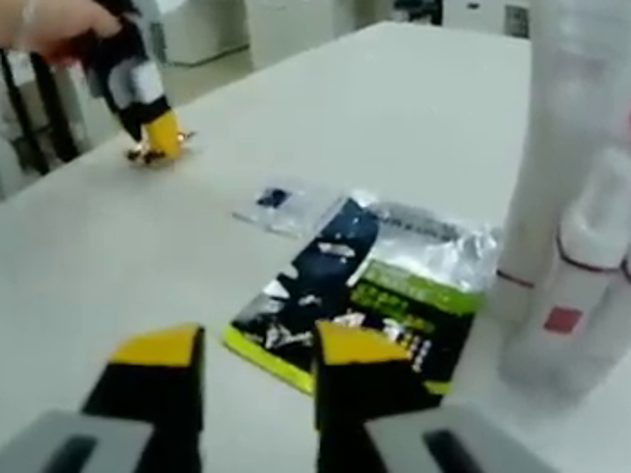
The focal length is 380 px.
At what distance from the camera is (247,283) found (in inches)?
9.21

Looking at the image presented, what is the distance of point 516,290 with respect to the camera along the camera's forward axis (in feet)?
0.587

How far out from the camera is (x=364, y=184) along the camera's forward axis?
0.313 m

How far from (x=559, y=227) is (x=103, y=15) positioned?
0.314 m

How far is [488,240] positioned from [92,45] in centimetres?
33.7

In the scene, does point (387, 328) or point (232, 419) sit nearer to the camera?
point (232, 419)

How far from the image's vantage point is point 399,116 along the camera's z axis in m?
0.418

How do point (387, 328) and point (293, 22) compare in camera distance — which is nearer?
point (387, 328)

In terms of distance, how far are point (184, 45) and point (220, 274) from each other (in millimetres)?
3547

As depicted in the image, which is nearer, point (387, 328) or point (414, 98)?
point (387, 328)

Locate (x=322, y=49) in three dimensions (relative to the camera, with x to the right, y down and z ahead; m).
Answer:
(0.022, -0.368, 0.683)

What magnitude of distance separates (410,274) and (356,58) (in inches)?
20.54

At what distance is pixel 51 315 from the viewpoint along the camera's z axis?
0.201 meters

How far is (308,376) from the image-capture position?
181 millimetres

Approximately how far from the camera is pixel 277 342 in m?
0.197

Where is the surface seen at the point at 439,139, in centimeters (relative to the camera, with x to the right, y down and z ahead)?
(13.2, -9.6, 37.0)

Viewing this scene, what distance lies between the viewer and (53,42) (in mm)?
212

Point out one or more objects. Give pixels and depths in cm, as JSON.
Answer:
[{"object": "tall frosted white tube", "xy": [576, 92], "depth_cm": 10.7}]
